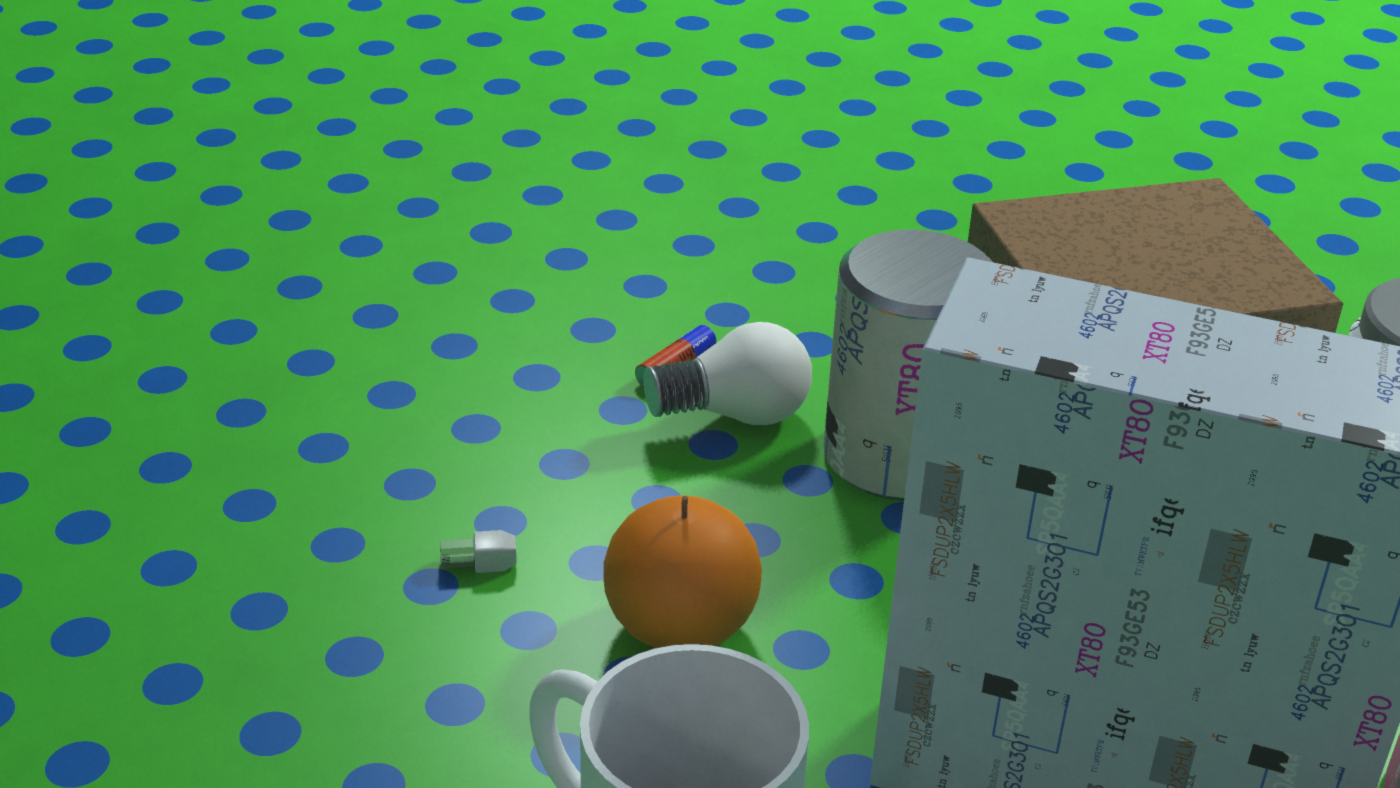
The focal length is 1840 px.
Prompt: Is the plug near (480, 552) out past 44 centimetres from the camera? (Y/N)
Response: Y

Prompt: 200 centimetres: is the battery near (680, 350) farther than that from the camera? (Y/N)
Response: N

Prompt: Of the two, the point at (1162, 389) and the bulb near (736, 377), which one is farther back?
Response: the bulb near (736, 377)

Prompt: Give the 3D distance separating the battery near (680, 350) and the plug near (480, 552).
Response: around 18.4 centimetres

